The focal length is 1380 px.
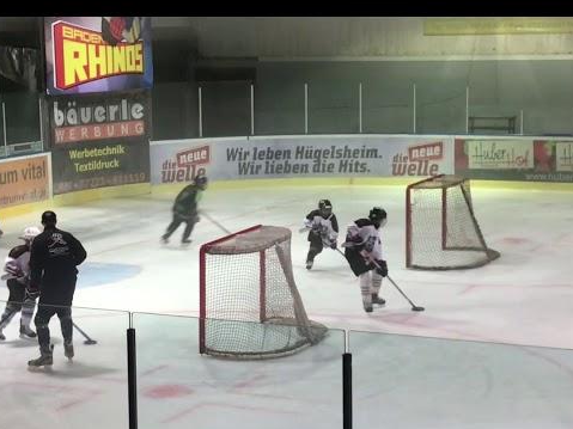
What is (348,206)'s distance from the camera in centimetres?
2233

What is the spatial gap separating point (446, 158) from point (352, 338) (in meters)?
16.9

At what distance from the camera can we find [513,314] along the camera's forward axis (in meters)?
14.1

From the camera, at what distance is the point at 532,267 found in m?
16.8

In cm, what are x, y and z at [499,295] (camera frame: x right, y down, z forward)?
(233, 89, 1513)

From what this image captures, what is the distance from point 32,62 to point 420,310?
41.2ft

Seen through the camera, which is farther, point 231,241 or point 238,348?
point 231,241

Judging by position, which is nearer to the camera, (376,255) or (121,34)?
(376,255)

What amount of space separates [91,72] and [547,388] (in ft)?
51.9

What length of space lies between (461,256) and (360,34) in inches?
488

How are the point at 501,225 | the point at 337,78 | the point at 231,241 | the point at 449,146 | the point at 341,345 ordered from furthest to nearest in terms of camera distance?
1. the point at 337,78
2. the point at 449,146
3. the point at 501,225
4. the point at 231,241
5. the point at 341,345

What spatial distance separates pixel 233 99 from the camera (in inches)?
1080

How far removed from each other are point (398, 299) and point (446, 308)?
26.0 inches

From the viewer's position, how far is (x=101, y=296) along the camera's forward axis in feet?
50.1

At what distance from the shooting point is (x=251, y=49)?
96.4 ft

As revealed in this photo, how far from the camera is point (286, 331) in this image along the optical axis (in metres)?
8.41

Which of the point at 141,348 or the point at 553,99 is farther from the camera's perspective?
the point at 553,99

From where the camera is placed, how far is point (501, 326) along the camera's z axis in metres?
13.6

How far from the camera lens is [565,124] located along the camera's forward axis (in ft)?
85.3

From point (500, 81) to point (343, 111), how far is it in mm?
3268

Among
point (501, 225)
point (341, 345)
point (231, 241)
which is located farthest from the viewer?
point (501, 225)

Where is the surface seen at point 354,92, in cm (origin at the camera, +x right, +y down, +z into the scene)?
(139, -249, 2814)

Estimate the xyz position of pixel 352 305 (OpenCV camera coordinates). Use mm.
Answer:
(699, 965, 14626)
